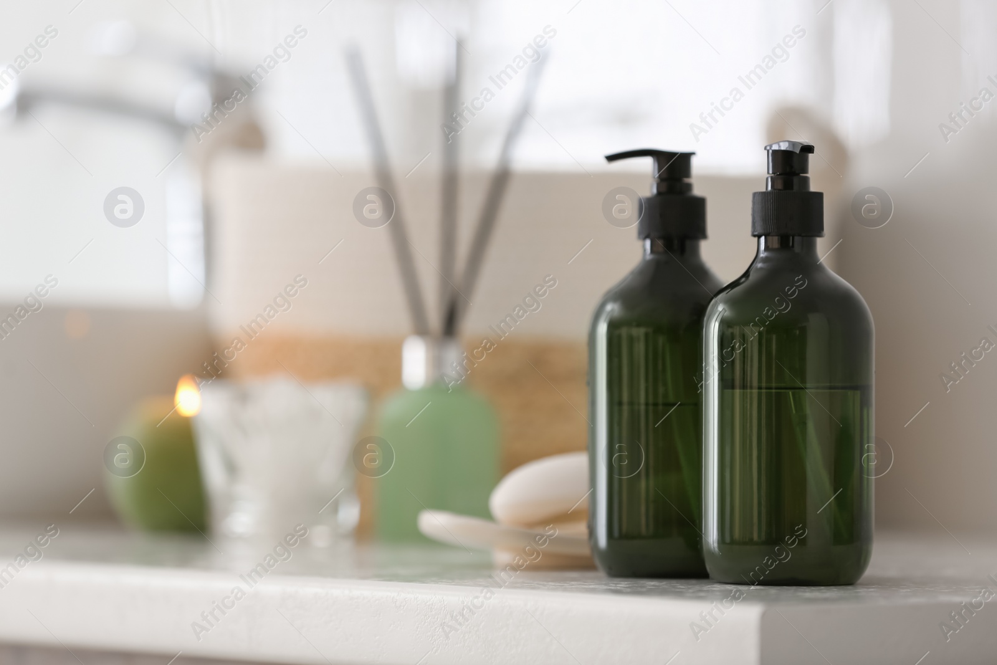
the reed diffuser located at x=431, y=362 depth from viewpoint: 775 millimetres.
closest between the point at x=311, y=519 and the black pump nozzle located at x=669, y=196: The black pump nozzle located at x=669, y=196.
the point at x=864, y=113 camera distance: 843 millimetres.
